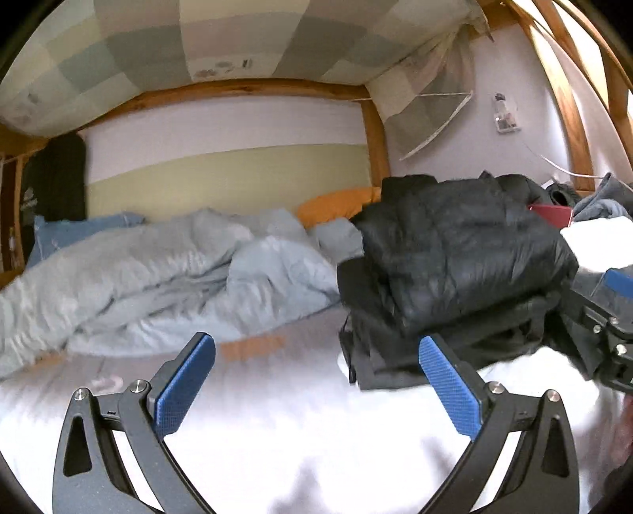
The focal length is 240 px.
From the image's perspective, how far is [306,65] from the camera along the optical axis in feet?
2.44

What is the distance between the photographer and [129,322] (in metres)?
0.45

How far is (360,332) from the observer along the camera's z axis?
0.30 metres

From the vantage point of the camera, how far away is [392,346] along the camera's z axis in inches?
9.22

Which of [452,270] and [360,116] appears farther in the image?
[360,116]

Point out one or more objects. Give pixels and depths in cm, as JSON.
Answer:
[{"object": "pale blue duvet", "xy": [158, 277], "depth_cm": 54.6}, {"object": "white sheet", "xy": [277, 435], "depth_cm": 21.2}]

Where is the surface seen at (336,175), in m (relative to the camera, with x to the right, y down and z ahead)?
(0.104, -0.431, 1.126)

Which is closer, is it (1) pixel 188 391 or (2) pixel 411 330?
(1) pixel 188 391

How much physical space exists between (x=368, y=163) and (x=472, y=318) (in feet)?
3.76

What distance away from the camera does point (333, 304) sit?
0.56m

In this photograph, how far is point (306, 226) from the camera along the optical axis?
925 mm

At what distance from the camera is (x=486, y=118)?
0.59 meters

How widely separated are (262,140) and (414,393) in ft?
3.54

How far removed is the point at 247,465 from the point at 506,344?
328mm

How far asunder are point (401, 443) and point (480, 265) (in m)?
0.19

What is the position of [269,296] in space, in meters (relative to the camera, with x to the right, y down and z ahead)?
(-0.101, 0.072, 0.525)

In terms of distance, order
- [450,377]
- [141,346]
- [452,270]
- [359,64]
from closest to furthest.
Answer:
[450,377] < [452,270] < [141,346] < [359,64]

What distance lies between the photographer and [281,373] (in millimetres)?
330
